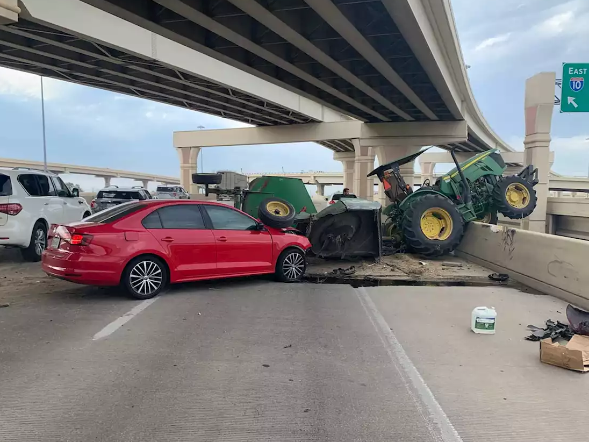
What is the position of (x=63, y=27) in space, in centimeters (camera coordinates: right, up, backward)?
(-802, 669, -1651)

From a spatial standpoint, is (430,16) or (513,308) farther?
(430,16)

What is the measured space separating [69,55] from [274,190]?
13.6 meters

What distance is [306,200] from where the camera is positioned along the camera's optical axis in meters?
13.9

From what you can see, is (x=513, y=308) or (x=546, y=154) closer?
(x=513, y=308)

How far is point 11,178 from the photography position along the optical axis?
957 cm

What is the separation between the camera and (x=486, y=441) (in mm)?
3334

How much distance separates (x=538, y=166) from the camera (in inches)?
911

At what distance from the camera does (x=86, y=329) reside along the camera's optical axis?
5.64 m

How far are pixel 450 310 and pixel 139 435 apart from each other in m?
4.99

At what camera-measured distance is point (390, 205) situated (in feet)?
46.8

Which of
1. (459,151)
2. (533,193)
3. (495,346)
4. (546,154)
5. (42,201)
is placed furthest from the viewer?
(459,151)

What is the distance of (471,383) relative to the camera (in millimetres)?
4339

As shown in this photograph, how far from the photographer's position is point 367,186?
46005 millimetres

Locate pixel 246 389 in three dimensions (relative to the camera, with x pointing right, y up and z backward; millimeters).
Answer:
(-409, -1443, -4055)

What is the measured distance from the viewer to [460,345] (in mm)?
5427

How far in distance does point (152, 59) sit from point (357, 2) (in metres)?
11.8

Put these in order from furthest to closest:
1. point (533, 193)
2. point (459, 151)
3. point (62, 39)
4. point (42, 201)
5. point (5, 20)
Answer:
point (459, 151) → point (62, 39) → point (533, 193) → point (5, 20) → point (42, 201)

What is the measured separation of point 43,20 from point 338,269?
13.2 metres

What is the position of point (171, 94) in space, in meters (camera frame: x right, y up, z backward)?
(-7.60, 7.75, -29.40)

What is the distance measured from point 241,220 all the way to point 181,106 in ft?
88.6

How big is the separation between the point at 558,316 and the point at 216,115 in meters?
33.2
